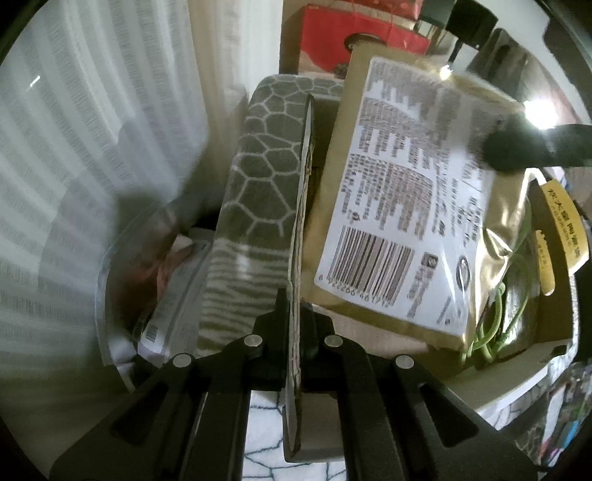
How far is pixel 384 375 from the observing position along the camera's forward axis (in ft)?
0.202

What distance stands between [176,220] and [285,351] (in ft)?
1.368

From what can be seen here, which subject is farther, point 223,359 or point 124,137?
point 124,137

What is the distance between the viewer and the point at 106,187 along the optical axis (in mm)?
222

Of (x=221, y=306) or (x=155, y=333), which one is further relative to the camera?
(x=155, y=333)

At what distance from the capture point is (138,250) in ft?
1.107

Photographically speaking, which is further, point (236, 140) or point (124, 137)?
point (236, 140)

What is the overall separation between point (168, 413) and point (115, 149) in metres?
0.289

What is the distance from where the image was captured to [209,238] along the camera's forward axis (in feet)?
1.448

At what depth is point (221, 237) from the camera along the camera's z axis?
144 mm

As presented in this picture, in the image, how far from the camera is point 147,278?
375 millimetres

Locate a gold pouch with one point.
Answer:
(407,207)

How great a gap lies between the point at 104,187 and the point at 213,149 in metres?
0.199

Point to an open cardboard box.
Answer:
[518,374]

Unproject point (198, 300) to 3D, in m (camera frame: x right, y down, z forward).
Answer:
(-0.173, 0.109, 0.373)

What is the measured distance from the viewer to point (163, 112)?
23.5 centimetres

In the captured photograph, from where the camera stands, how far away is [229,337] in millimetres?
119

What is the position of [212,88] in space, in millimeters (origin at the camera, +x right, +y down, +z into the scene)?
(-113, -207, 248)

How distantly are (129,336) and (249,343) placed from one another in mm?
396
